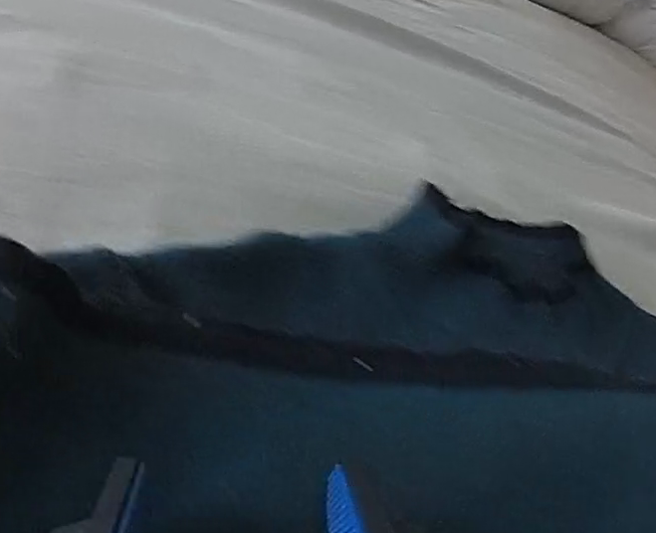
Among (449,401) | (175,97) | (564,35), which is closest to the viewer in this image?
(449,401)

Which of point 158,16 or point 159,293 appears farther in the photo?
point 158,16

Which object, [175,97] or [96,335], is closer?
[96,335]

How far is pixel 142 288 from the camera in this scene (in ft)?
0.584

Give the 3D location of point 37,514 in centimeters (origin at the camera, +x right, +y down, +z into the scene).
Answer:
(-6.3, 5.5, 11.4)

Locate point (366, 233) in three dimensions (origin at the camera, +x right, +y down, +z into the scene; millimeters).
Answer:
(16, -14, 253)

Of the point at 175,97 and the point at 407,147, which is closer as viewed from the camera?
the point at 175,97

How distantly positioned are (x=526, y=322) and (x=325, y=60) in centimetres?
23.1

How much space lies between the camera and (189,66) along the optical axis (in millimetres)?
315

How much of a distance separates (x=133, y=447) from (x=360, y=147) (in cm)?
22.3

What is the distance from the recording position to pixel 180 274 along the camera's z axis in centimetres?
19.0

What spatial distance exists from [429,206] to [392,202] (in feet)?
0.080

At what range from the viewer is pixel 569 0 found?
1053 mm

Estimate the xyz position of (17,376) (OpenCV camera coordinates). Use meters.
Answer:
(-0.075, 0.026, 0.132)

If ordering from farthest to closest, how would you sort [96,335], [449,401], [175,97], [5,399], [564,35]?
[564,35] → [175,97] → [449,401] → [96,335] → [5,399]

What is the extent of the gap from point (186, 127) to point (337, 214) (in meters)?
0.080

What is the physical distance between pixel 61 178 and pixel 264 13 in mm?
269

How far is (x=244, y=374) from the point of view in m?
0.172

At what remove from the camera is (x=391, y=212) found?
0.948 feet

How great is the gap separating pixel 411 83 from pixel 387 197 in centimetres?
17.5

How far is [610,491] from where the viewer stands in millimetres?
198

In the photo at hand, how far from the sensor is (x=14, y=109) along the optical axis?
0.751ft

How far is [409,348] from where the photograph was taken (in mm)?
214
